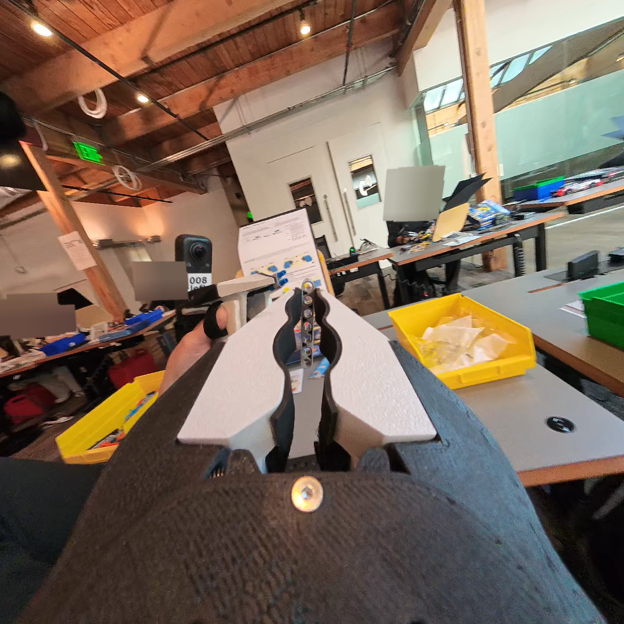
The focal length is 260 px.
Input: Let me know whether point (469, 448) is farther from the camera than 0.2m. Yes or no?
Output: no
Input: Point (398, 242): less than 2m from camera? Yes or no?
Output: no
Input: How far into the scene is the green bin near (604, 317), counting from the camera? No need to be exact.
Output: roughly 0.5m
Input: Point (556, 229) — depth? No need to be exact.
Output: roughly 3.9m
